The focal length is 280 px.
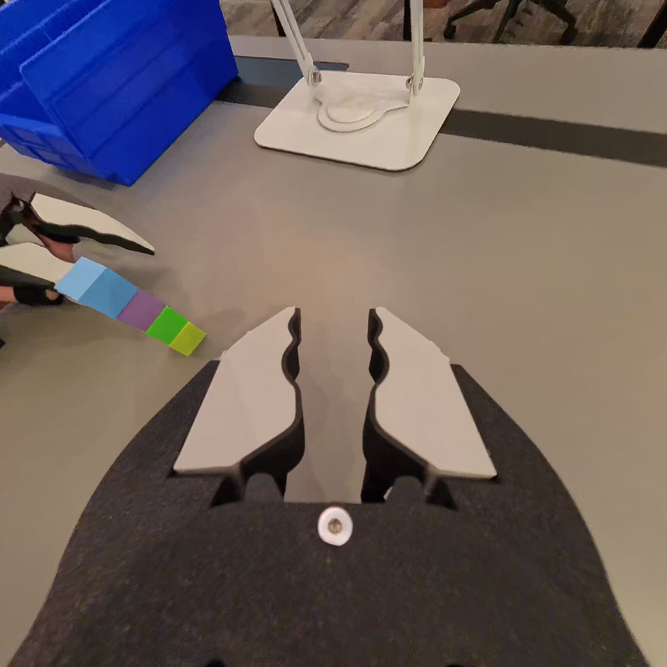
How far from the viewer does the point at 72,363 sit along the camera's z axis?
0.271m

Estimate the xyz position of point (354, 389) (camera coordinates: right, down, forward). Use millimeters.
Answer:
(16, 43, 215)

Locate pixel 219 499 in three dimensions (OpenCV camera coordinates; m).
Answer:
(-0.024, 0.035, 0.059)

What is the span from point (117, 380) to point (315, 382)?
0.184 meters

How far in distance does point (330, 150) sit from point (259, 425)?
1.154ft

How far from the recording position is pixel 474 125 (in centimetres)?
31.1

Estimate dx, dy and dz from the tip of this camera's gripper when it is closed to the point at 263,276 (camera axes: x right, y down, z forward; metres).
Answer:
(-0.069, -0.046, 0.132)

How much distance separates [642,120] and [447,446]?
16.34 inches

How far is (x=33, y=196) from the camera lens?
24.3 centimetres

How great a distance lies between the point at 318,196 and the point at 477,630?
333 millimetres

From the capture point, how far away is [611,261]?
0.221 m

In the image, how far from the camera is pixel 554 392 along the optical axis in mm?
191

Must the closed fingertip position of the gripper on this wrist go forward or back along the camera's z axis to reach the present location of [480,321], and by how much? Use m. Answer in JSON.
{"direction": "forward", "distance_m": 0.077}

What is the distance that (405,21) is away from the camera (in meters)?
1.420

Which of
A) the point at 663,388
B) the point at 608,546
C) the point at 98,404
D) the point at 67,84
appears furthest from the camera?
the point at 67,84

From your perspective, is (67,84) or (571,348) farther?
(67,84)

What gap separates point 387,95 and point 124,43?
0.299m

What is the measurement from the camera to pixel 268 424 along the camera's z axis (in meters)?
0.071

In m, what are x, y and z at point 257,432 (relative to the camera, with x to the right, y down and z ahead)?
(-0.019, 0.025, 0.069)

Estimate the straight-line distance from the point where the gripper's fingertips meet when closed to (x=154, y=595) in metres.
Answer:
0.116

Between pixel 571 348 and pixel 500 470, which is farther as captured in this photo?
pixel 571 348

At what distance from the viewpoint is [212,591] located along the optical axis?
0.137 ft

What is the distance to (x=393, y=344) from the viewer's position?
0.330 feet

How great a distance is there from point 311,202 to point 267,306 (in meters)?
0.133

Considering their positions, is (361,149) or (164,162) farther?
(164,162)

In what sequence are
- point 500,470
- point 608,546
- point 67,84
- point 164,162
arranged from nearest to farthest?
point 500,470
point 608,546
point 67,84
point 164,162

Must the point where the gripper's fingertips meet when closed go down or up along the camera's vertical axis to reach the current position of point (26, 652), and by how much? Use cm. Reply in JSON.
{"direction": "down", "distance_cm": 5.5}
